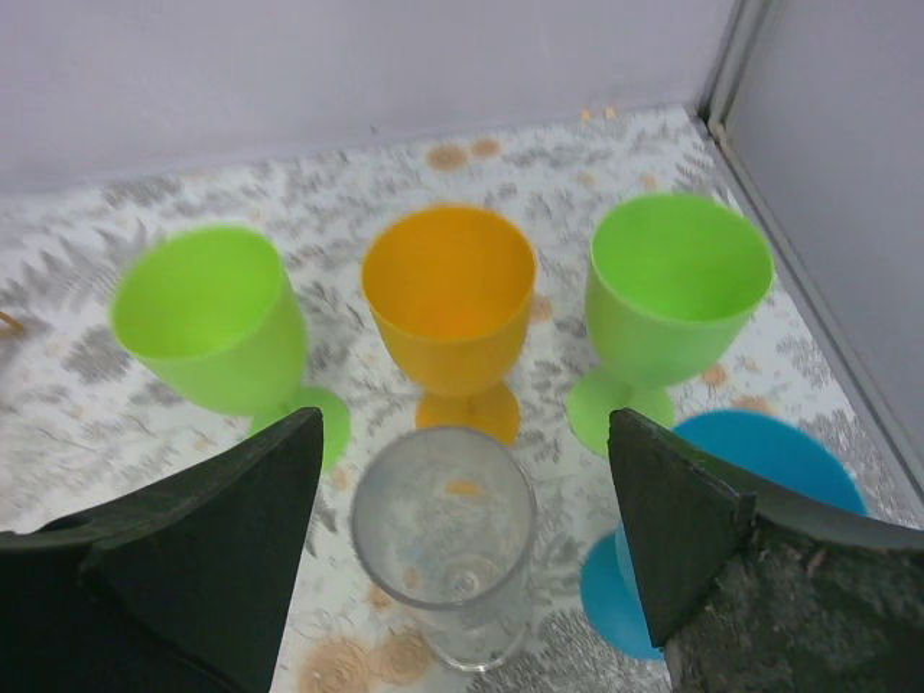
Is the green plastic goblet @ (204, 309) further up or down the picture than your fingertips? up
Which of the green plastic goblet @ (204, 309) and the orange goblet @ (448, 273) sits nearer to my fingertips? orange goblet
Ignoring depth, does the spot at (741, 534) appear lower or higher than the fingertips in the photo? lower
